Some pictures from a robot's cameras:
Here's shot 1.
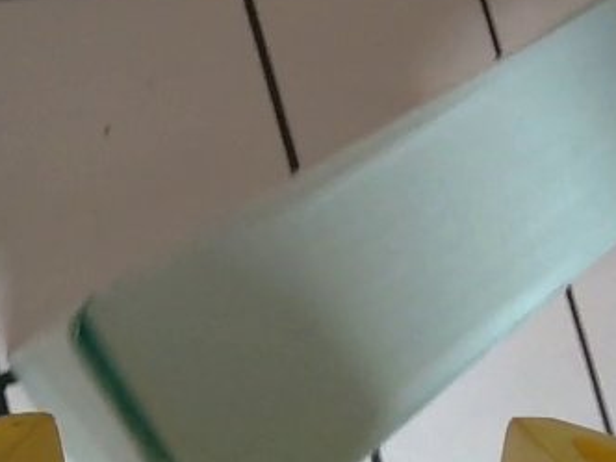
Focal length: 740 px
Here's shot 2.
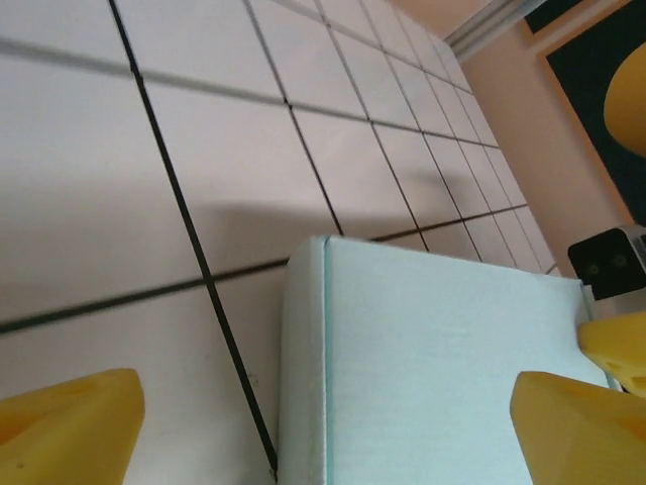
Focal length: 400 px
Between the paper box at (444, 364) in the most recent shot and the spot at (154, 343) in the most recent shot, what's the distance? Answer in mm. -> 111 millimeters
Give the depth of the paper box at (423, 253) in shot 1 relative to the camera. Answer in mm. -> 117 millimeters
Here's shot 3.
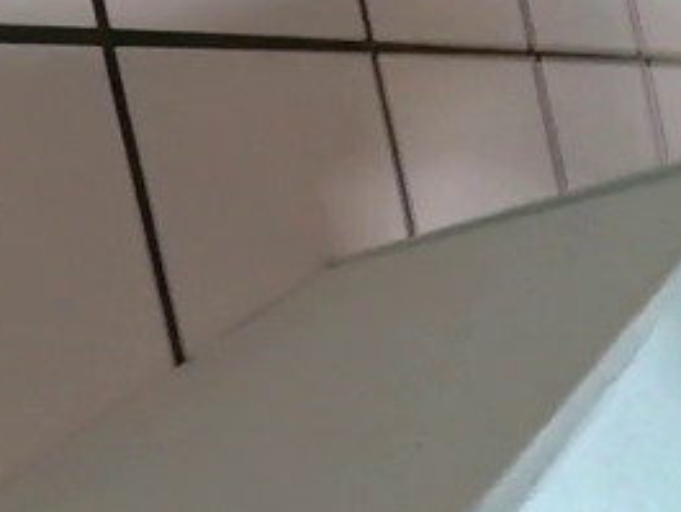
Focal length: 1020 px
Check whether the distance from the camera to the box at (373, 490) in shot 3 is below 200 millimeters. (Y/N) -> Y
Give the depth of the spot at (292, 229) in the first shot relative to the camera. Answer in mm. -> 107 millimeters
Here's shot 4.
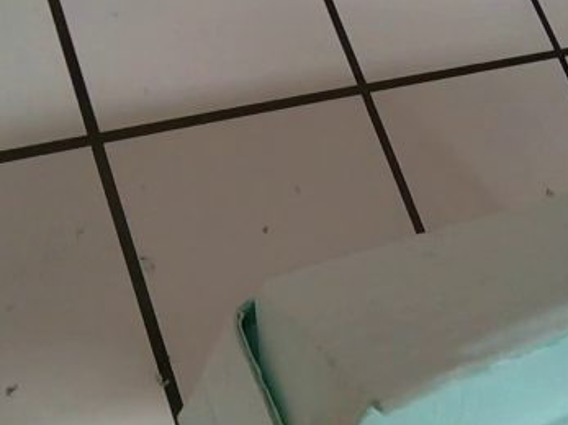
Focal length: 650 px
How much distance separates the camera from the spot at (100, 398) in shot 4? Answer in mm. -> 185 millimeters
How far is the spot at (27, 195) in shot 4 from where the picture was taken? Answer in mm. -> 199 millimeters
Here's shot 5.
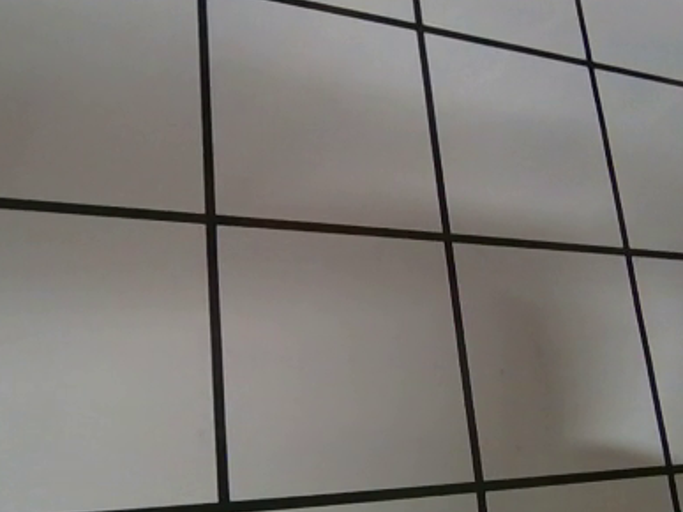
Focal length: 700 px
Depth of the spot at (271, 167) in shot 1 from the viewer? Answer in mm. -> 226 millimeters
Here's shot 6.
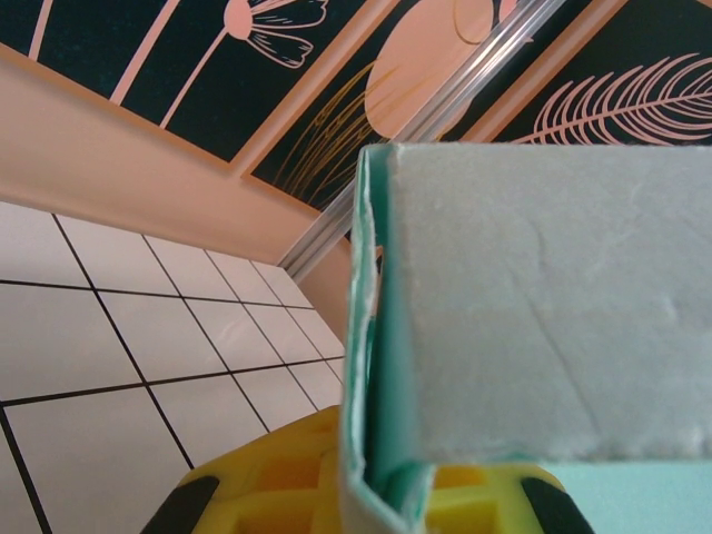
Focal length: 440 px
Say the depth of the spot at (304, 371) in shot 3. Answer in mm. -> 177 millimeters
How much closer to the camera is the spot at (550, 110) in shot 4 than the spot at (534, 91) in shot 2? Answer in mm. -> 387 millimeters
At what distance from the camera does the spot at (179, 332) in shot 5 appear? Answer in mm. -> 232 millimeters
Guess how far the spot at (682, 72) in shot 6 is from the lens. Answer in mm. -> 609 millimeters
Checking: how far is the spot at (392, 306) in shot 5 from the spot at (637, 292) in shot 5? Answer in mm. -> 131 millimeters
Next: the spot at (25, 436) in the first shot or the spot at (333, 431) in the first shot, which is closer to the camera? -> the spot at (25, 436) in the first shot
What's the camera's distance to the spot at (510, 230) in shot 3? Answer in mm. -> 222 millimeters
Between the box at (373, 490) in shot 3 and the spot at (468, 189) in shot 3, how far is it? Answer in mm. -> 216 millimeters
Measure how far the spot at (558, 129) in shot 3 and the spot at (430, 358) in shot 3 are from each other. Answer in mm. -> 240 millimeters
